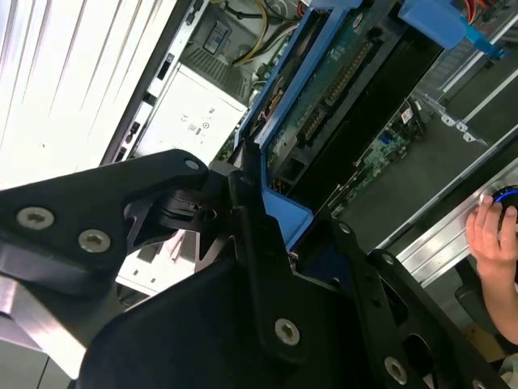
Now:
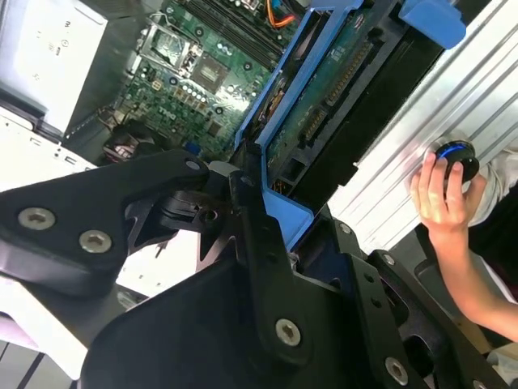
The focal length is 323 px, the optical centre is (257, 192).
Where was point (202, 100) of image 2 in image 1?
hidden
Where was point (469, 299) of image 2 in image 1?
[509, 323]
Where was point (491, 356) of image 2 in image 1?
[506, 362]
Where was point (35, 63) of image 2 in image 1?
[175, 140]
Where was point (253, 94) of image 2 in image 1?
hidden
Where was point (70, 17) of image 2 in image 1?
[213, 104]
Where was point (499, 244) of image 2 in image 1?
out of view
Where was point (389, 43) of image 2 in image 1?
moved
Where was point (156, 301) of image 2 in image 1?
on the gripper
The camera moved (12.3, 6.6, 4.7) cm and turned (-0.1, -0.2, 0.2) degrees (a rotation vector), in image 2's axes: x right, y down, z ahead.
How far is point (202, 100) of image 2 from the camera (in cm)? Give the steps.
Match in image 1: hidden, so can't triangulate
Depth ≈ 44.9 cm
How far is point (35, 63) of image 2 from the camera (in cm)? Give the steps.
Match in image 1: (175, 140)
Lens distortion: small
Corrected for the turn = (175, 140) rotated by (0.1, 0.2, -0.2) degrees = (176, 140)
Parallax in x = 176 - 35 = 141 px
Pixels from centre = 176 - 257 = -81 px
Depth = (focal length × move right - pixels from centre × move ahead) / parallax = (323 × 12.3 - (-81) × 4.7) / 141 = (3972.9 - (-380.7)) / 141 = 4353.6 / 141 = 30.9 cm
